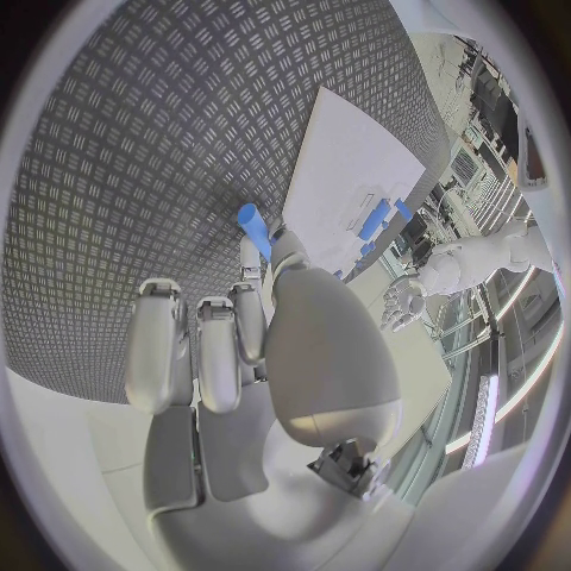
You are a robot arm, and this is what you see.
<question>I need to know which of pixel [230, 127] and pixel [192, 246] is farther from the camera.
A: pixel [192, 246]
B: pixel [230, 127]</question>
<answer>A</answer>
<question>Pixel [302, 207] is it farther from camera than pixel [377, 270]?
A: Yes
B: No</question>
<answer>B</answer>
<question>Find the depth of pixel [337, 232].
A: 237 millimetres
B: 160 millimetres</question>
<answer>A</answer>
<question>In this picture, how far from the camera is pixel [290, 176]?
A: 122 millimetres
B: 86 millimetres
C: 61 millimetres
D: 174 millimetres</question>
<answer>A</answer>
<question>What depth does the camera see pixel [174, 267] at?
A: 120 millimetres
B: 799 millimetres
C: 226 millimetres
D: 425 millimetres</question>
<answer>A</answer>
